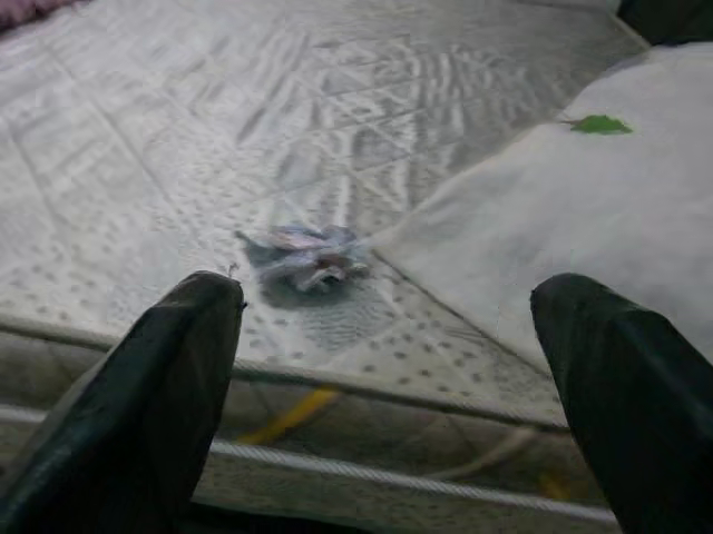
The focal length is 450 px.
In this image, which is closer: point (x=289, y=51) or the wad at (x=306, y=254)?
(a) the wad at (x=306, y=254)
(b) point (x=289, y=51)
a

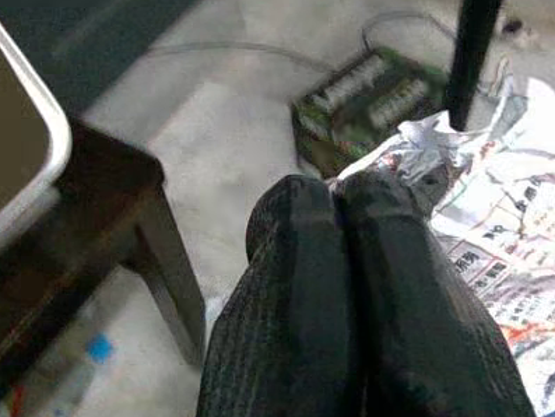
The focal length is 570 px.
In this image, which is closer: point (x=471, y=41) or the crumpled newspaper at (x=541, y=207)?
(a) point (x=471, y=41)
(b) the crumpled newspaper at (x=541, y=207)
b

